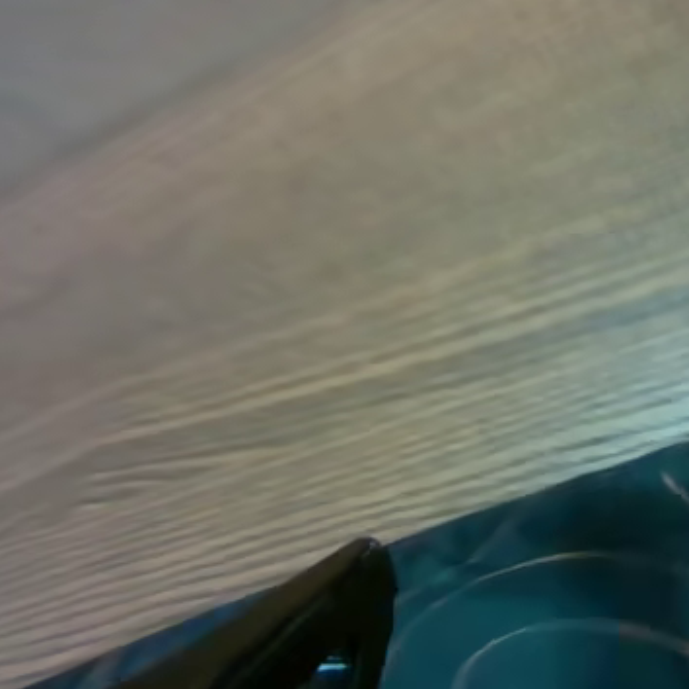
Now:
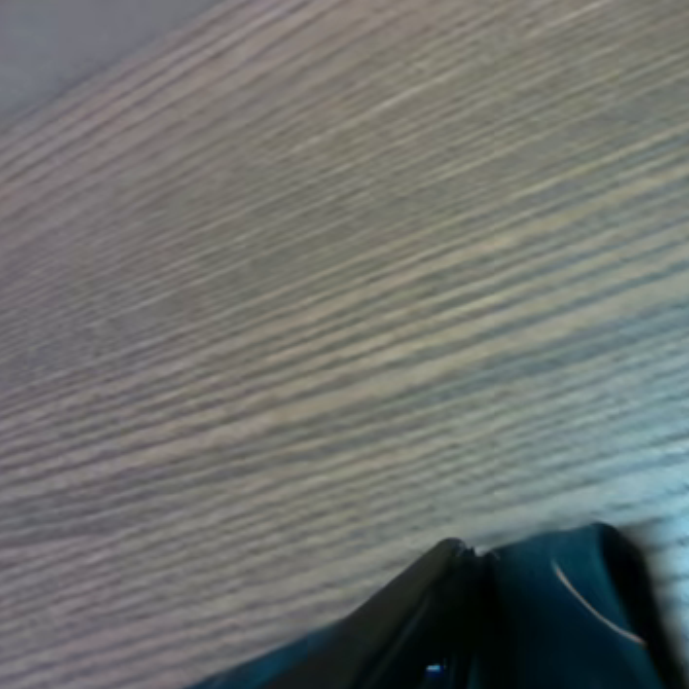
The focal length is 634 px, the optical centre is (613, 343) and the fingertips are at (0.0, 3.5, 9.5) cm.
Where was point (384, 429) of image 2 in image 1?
[507, 365]
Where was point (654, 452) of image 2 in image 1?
out of view
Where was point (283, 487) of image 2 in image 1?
[428, 408]
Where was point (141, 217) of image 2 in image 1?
[281, 199]
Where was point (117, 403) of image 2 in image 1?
[283, 348]
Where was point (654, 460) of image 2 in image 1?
out of view
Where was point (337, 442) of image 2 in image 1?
[470, 375]
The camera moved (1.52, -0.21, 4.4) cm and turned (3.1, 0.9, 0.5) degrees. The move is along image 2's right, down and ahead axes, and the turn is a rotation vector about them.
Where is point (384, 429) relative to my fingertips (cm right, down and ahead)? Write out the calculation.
In image 1: (507, 365)
Lens distortion: small
Without the rotation = (507, 365) rotated by (-3.1, -0.9, -0.5) degrees = (497, 401)
Parallax in x = 497 - 384 = 113 px
Pixels from centre = 497 - 613 = -116 px
Depth = (focal length * move right - pixels from centre * move ahead) / parallax = (634 * 1.52 - (-116) * 4.4) / 113 = (963.68 - (-510.4)) / 113 = 1474.08 / 113 = 13.0 cm
Right of the camera = (x - centre x) * depth / focal length = (384 - 613) * 13.0 / 634 = -4.7 cm
Down from the camera = (y - centre y) * depth / focal length = (429 - 343) * 13.0 / 634 = 1.8 cm
From the fingertips = (right, down, depth) - fingertips = (-4.7, 1.8, 13.0) - (0.0, 3.5, 9.5) = (-4.7, -1.7, 3.5) cm
Between the fingers? no
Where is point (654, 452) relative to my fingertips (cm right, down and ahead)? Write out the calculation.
In image 1: out of view, so can't triangulate
Depth: about 11.2 cm
Right of the camera = (x - centre x) * depth / focal length = (654 - 613) * 11.2 / 634 = 0.7 cm
Down from the camera = (y - centre y) * depth / focal length = (452 - 343) * 11.2 / 634 = 1.9 cm
From the fingertips = (right, down, depth) - fingertips = (0.7, 1.9, 11.2) - (0.0, 3.5, 9.5) = (0.7, -1.6, 1.7) cm
Between the fingers? no
